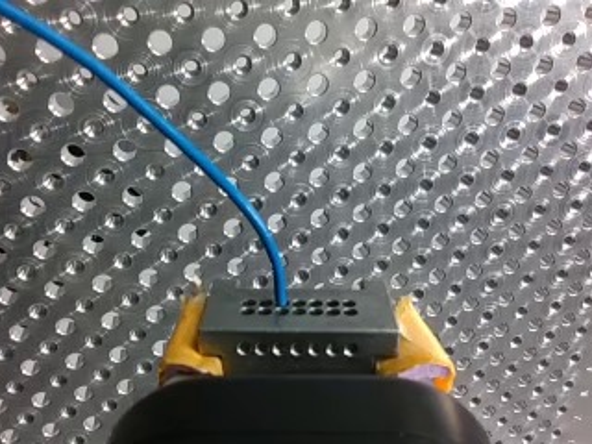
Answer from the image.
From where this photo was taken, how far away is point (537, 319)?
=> Point (537, 319) has a depth from the camera of 30.8cm.
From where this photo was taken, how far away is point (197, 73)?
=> Point (197, 73) has a depth from the camera of 21.9cm.
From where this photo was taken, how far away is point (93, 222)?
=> Point (93, 222) has a depth from the camera of 23.6cm.
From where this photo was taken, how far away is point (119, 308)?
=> Point (119, 308) has a depth from the camera of 25.6cm.
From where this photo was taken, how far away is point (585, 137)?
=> Point (585, 137) has a depth from the camera of 26.4cm.
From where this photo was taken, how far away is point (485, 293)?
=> Point (485, 293) has a depth from the camera of 29.2cm.
